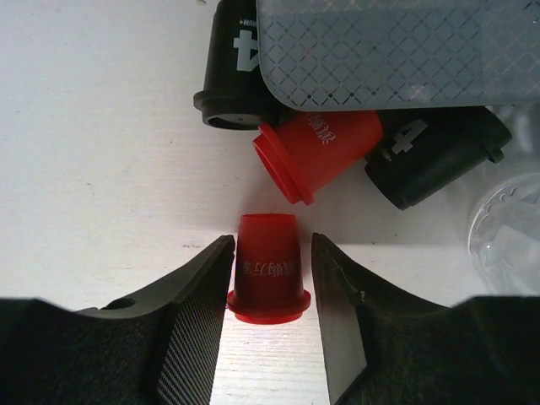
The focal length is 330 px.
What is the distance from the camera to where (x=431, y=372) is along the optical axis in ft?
0.143

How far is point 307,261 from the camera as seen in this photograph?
0.515 ft

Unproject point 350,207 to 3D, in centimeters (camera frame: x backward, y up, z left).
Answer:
(-14.8, -0.1, -3.5)

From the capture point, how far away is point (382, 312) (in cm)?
6.1

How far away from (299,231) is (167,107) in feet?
0.267

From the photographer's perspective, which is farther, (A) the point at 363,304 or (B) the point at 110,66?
(B) the point at 110,66

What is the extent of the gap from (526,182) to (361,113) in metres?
0.079

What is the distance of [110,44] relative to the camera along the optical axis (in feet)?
0.467

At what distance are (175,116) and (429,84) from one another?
0.103 m

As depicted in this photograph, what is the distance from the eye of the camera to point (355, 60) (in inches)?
3.57

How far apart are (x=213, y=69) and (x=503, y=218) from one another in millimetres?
132

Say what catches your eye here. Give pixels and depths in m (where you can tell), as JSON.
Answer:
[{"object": "clear patterned lid", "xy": [397, 51]}, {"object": "red capsule", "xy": [268, 266], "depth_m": 0.136}]

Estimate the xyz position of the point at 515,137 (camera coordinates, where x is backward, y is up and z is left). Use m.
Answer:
(-0.133, 0.027, -0.099)

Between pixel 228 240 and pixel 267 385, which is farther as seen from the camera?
pixel 267 385

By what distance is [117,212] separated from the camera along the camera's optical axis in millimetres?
161

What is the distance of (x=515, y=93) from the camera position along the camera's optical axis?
89mm

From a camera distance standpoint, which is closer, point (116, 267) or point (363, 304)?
point (363, 304)

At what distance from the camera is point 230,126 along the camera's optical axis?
13.4 centimetres
